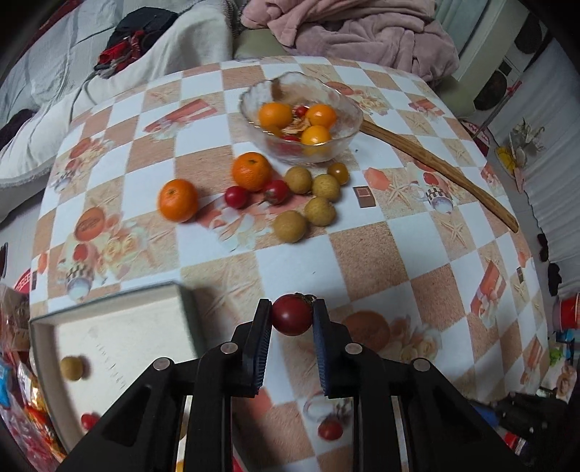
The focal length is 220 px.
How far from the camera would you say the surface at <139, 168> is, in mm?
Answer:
201 mm.
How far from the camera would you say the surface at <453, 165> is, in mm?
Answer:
266 mm.
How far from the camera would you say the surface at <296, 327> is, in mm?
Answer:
107 mm.
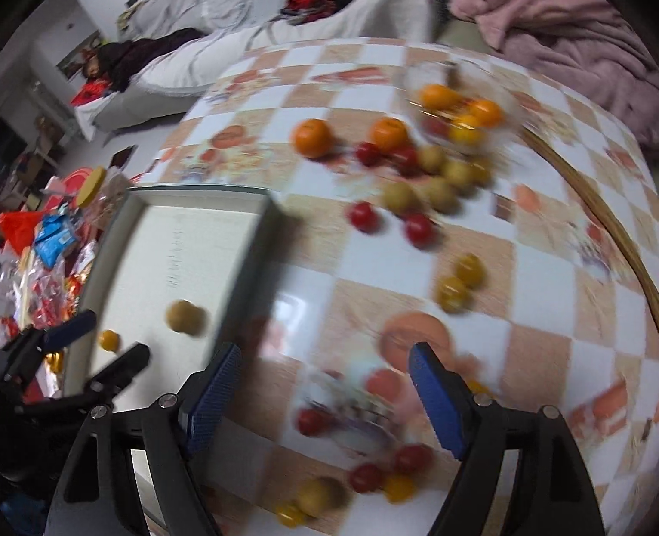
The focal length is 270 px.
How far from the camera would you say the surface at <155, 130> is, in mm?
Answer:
1433 mm.
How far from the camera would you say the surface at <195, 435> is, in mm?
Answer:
61 mm.
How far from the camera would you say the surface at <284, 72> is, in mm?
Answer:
321 mm.
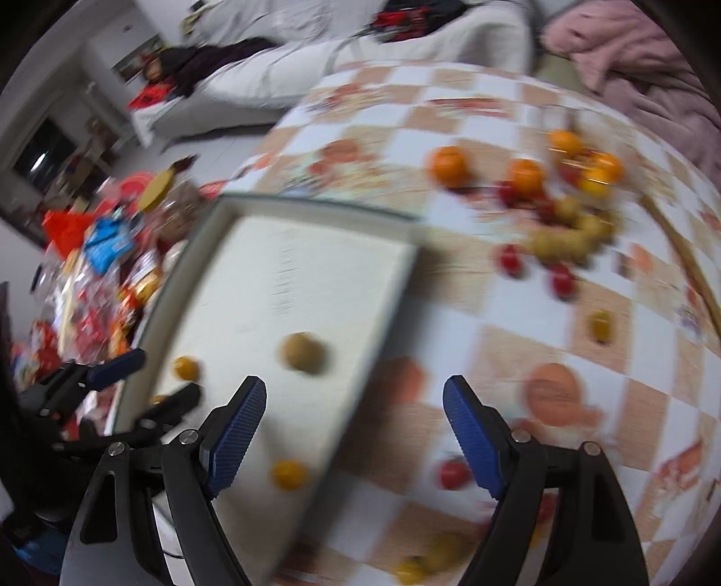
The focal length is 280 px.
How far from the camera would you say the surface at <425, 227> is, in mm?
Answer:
209 mm.
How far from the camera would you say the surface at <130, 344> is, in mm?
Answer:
400 mm.
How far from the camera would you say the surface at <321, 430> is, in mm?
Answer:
170 mm.
